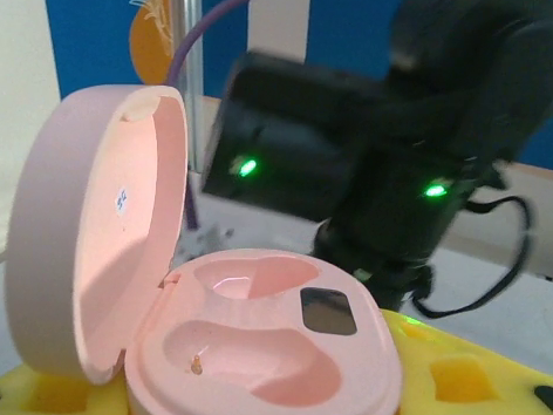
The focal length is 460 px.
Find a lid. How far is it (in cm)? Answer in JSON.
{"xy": [66, 313], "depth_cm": 5.3}
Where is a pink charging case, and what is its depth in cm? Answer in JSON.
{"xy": [248, 351], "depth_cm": 7.0}
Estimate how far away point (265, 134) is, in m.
0.19
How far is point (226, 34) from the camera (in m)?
0.82
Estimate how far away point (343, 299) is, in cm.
8.2
